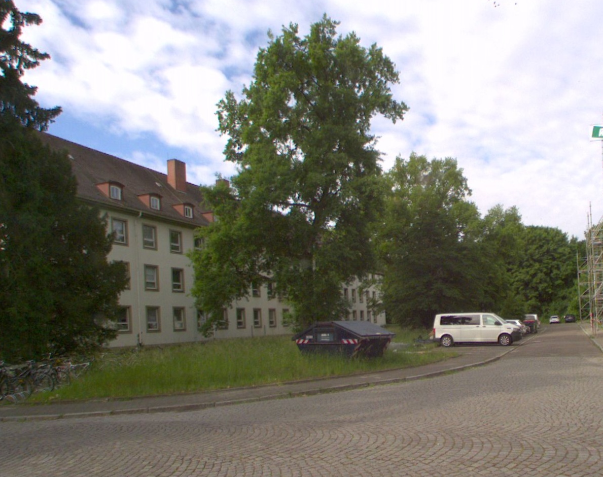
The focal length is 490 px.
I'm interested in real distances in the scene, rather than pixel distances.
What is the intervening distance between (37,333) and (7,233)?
15.1ft

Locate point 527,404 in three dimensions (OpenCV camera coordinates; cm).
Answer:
(380, 272, 744)

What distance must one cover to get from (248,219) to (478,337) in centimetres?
1614

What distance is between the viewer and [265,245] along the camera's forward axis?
39.0 m

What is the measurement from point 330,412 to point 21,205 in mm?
20323

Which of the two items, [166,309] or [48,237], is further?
[166,309]

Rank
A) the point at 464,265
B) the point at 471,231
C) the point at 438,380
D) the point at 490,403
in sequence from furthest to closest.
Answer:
the point at 471,231 → the point at 464,265 → the point at 438,380 → the point at 490,403

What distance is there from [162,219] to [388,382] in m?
37.3

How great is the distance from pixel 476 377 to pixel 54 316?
2204 centimetres

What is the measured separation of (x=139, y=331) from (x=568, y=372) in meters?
38.2

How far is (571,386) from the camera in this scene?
29.8 ft

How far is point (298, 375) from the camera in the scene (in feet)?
47.5

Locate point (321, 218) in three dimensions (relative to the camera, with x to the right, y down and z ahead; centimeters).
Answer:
(156, -123, 3280)

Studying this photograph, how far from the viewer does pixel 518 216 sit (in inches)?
2088

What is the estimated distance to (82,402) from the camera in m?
13.6

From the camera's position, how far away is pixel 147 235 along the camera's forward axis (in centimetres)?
4790

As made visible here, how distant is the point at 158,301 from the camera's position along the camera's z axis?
152ft

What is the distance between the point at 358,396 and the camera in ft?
33.5

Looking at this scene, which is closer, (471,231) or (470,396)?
(470,396)

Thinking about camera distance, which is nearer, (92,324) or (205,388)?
(205,388)

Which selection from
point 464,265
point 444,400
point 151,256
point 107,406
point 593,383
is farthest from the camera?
point 151,256

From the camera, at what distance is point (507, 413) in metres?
6.72

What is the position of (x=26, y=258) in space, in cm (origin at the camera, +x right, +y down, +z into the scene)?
(-1132, 109, 2453)
